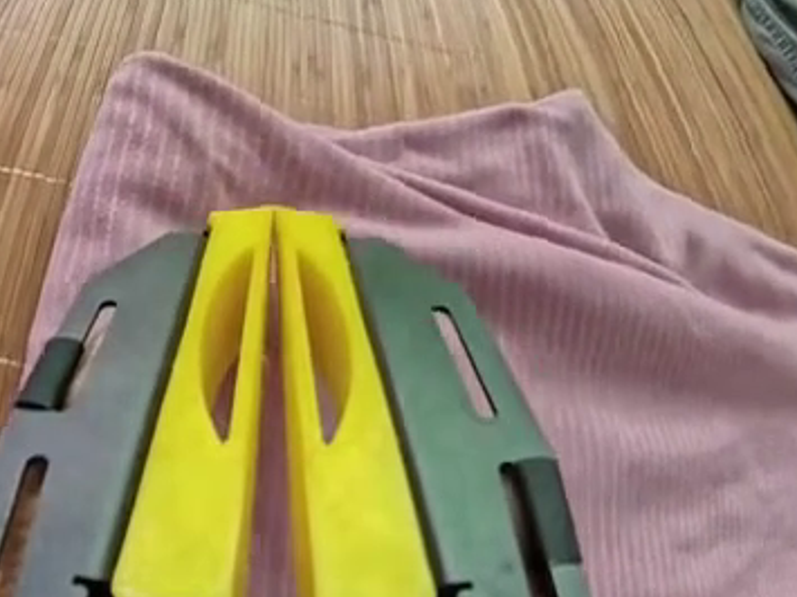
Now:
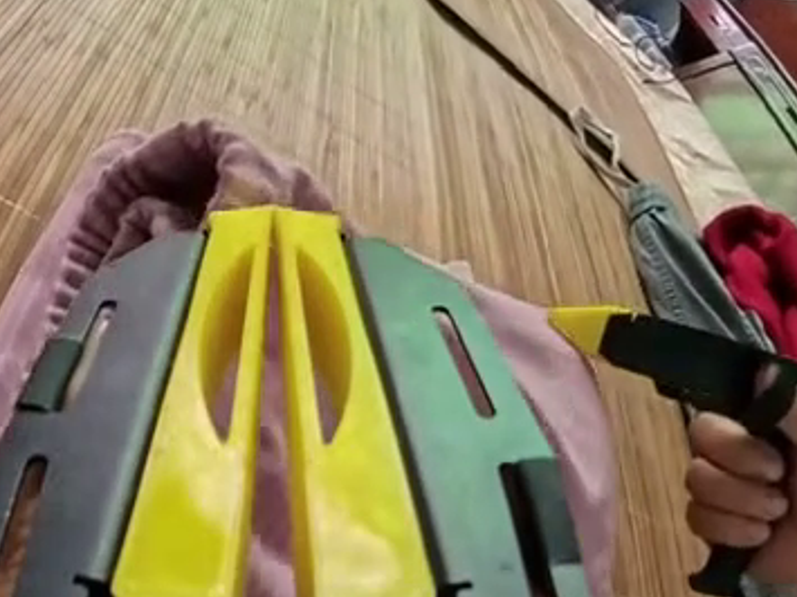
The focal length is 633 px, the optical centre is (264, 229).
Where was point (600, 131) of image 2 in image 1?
out of view
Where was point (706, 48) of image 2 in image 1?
out of view
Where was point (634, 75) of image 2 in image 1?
out of view
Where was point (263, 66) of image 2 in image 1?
out of view
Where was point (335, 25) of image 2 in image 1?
out of view
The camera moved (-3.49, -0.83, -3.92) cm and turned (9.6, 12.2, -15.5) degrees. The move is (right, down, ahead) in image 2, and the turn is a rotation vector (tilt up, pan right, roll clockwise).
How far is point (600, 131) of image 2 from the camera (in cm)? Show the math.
Same point in image 1: out of view, so can't triangulate
Depth by eye ≈ 85.1 cm
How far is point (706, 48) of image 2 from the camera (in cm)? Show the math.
Same point in image 1: out of view, so can't triangulate
Depth by eye ≈ 173.9 cm
